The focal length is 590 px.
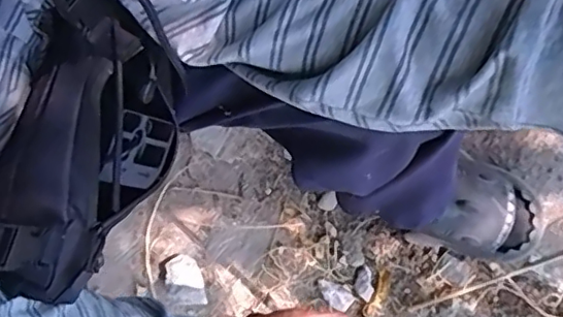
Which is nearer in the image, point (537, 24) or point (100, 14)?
point (537, 24)

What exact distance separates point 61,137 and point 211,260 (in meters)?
0.532

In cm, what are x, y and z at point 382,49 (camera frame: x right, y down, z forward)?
(5.7, -6.2, 33.9)

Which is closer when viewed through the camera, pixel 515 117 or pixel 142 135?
pixel 515 117

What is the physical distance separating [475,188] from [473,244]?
80 millimetres

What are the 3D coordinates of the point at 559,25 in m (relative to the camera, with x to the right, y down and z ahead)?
(0.136, -0.066, 0.299)

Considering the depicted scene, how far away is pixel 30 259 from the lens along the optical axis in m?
0.406

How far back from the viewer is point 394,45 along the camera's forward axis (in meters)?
0.336

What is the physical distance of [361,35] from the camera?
0.346m

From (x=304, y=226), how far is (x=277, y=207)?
0.052 meters

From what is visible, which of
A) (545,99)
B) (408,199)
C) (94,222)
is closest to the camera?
(545,99)

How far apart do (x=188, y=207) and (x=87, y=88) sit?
0.539 metres

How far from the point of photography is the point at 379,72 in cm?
35.0

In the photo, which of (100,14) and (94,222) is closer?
(100,14)

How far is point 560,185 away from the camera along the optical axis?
89.5cm

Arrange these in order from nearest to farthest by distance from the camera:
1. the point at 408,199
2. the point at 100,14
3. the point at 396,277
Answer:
the point at 100,14 < the point at 408,199 < the point at 396,277

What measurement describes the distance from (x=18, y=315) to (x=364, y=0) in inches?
13.40

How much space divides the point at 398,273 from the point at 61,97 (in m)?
0.636

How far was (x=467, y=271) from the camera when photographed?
923mm

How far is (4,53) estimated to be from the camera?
476mm

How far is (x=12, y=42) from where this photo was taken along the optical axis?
476 millimetres

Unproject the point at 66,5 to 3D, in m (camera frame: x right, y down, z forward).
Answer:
(-0.136, -0.096, 0.365)

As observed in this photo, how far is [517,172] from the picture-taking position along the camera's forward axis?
90.9 cm
